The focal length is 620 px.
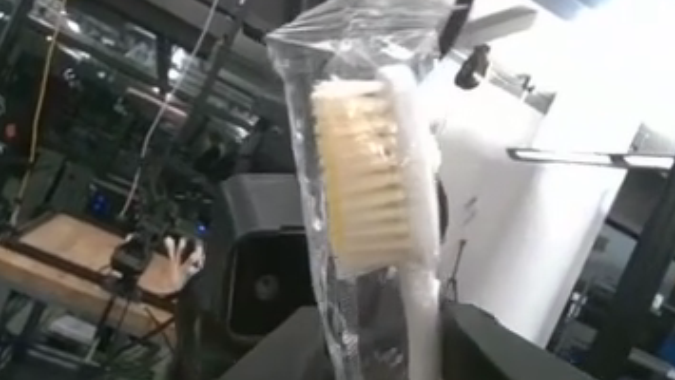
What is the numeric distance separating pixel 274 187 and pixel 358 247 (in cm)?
10.8

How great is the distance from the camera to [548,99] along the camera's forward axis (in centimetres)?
495.4

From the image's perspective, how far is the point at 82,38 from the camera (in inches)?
170.91

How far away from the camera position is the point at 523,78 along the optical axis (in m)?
5.022

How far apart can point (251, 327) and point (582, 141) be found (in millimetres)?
4617

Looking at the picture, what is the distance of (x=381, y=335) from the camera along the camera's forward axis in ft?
0.344

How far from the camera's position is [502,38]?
4678 millimetres

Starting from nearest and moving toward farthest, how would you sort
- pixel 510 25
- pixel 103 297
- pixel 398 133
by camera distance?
pixel 398 133, pixel 103 297, pixel 510 25

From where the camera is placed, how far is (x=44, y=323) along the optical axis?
9.373 feet

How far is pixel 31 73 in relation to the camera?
4.252m

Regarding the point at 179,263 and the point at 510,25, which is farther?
the point at 510,25

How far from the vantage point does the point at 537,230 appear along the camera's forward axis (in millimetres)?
4794

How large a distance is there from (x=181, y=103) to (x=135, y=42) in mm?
535

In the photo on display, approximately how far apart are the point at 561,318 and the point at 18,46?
445.1cm

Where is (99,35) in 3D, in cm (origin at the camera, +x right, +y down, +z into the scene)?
(-167.9, -108.9, 437.7)

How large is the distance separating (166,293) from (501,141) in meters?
3.743

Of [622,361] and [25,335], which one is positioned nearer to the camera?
[622,361]

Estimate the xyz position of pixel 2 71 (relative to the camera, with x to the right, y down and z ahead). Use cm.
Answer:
(-228.3, -80.7, 419.6)

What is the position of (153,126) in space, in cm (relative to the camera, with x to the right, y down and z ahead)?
(-131.7, -45.0, 440.5)

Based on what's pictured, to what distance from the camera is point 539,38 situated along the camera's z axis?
4.483 metres

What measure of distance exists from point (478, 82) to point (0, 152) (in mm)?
3546

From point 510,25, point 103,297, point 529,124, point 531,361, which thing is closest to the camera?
point 531,361

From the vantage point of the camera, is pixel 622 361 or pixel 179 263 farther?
pixel 179 263
